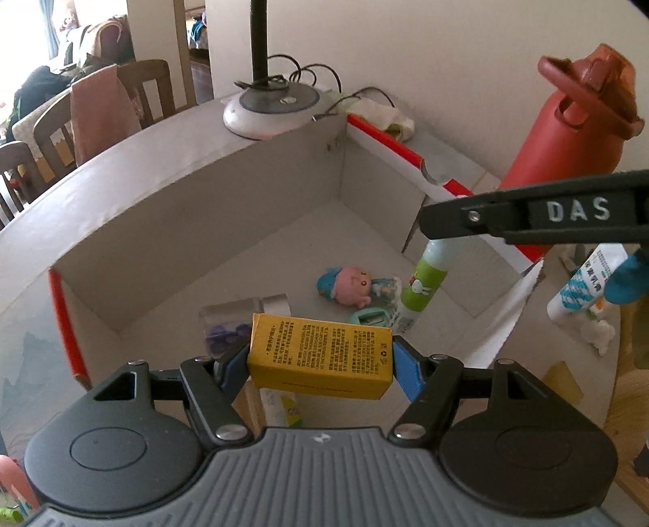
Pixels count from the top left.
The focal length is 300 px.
(1) Which half of the picture (right or left) would you mask so that the white tube stays visible?
a) right b) left
Solution: b
(2) To push the white tube off the nearer of the photo's left and right edges, which side of it do I poke, right or left?
a) right b) left
Solution: b
(3) The open cardboard box at column 203, row 195 would linger in the frame longest under a pan in which direction, left or right?
a) left b) right
Solution: a
